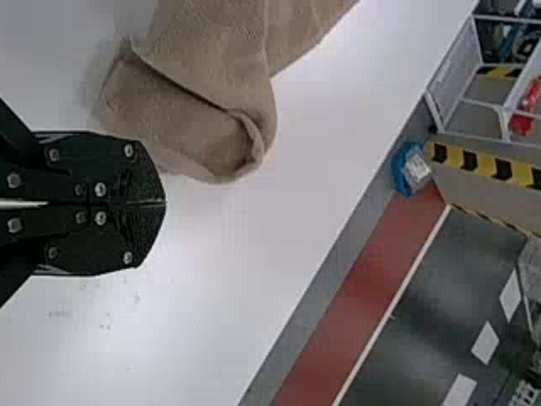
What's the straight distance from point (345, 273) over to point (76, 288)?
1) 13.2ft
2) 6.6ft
2
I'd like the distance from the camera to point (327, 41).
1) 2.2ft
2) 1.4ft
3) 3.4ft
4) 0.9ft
2
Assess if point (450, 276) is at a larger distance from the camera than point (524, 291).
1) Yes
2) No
2
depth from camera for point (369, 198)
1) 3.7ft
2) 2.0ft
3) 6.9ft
3
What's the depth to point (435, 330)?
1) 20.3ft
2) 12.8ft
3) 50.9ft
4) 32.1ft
2
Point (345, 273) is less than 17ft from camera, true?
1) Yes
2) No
1
